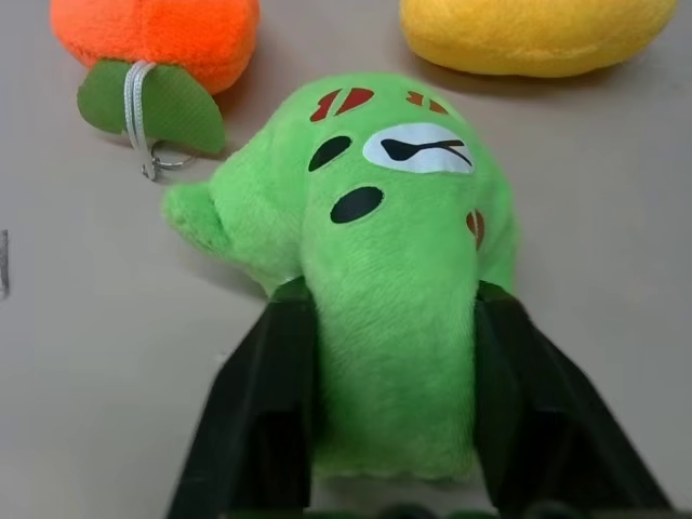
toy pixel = <389, 270>
